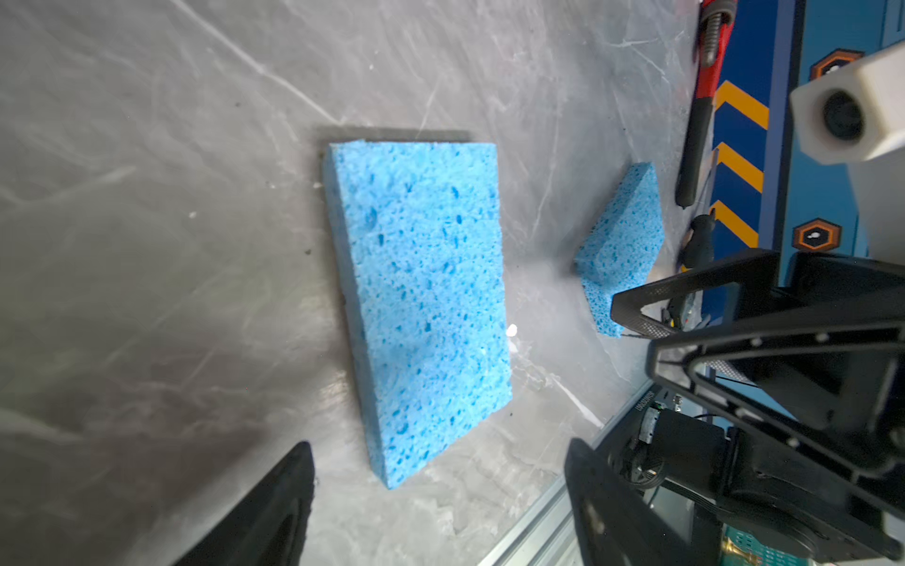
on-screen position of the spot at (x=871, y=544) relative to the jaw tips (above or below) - Below
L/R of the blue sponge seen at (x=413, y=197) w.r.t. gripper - Left
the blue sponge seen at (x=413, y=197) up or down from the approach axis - Up
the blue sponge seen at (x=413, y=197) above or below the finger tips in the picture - Above
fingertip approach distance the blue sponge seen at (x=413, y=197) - 5.5 cm
